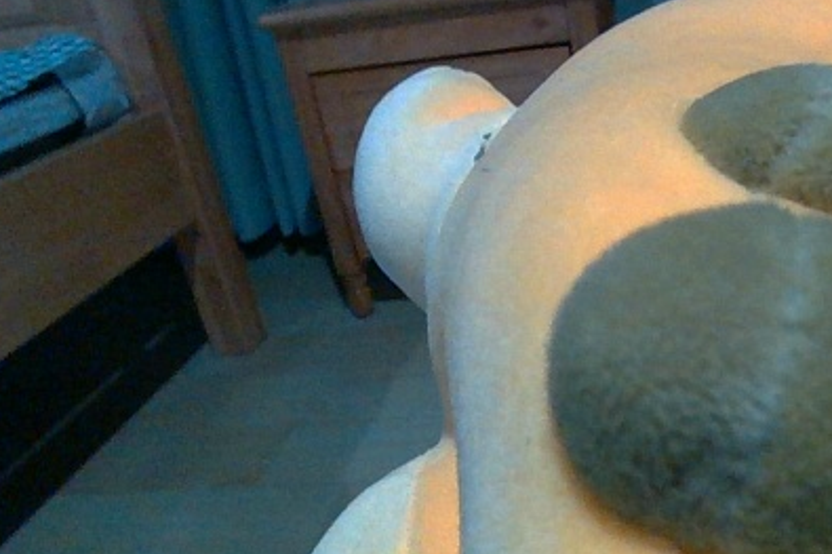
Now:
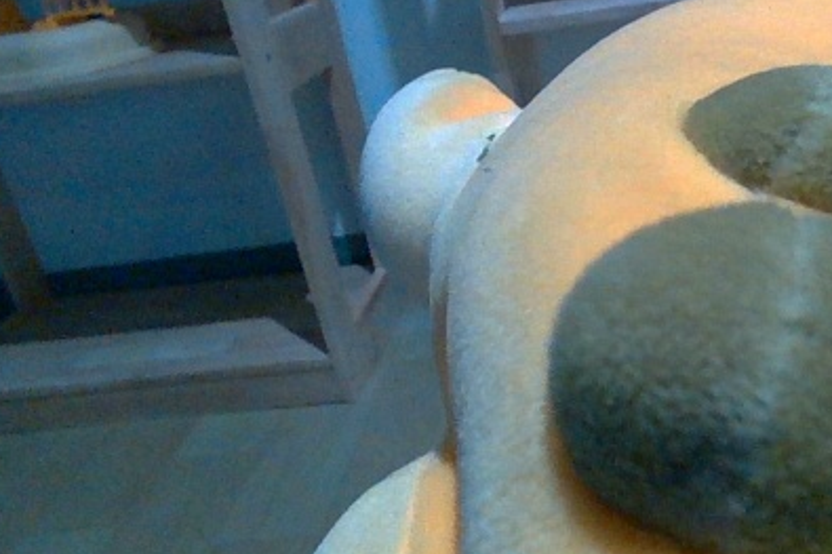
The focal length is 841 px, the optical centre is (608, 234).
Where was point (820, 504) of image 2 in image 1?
on the gripper
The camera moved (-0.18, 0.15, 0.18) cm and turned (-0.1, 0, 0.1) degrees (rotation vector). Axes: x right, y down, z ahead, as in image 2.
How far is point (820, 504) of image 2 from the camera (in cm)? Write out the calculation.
Same point in image 1: it moves with the camera, so can't triangulate
Depth by eye ≈ 6.0 cm
